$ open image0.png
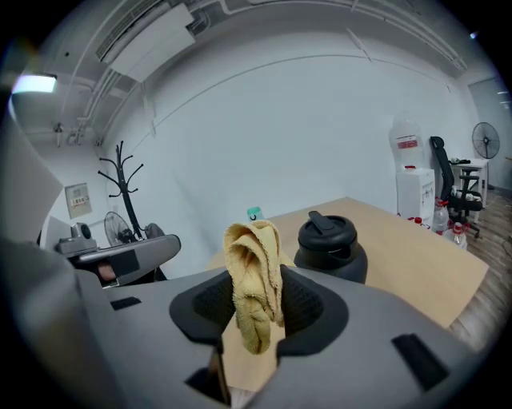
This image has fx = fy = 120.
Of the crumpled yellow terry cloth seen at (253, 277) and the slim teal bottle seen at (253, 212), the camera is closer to the crumpled yellow terry cloth.
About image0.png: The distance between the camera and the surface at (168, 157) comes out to 116cm.
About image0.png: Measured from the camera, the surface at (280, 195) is 103cm away.
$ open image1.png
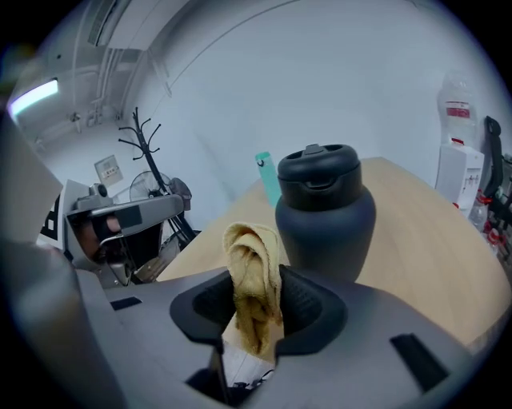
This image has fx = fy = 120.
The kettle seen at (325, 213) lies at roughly 10cm from the camera.
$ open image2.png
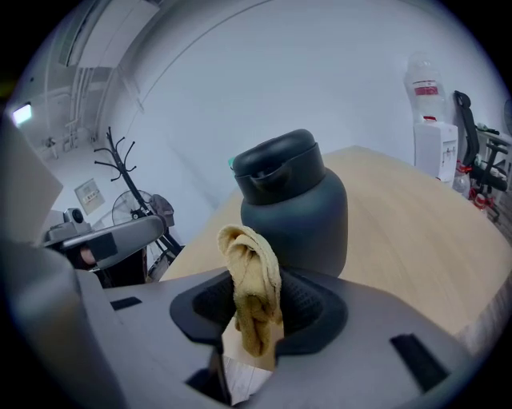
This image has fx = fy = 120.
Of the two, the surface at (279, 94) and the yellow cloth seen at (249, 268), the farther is the surface at (279, 94).
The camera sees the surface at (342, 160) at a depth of 57cm.
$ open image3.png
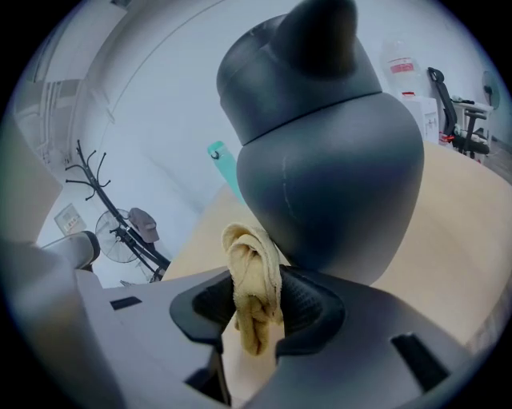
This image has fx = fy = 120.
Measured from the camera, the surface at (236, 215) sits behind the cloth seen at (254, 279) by 34cm.
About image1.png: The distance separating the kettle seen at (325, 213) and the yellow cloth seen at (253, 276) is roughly 8cm.
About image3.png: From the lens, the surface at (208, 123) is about 78cm away.
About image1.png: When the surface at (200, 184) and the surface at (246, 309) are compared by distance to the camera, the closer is the surface at (246, 309).
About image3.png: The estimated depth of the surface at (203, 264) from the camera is 30cm.
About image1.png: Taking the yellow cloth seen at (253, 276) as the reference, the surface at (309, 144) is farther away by 72cm.
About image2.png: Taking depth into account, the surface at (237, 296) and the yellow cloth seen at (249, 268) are 3cm apart.
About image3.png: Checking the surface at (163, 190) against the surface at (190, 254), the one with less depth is the surface at (190, 254).
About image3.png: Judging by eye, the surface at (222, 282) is 8cm from the camera.
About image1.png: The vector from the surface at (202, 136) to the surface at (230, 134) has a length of 36cm.
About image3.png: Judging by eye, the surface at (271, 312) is 9cm from the camera.
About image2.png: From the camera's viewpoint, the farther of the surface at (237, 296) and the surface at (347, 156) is the surface at (347, 156).
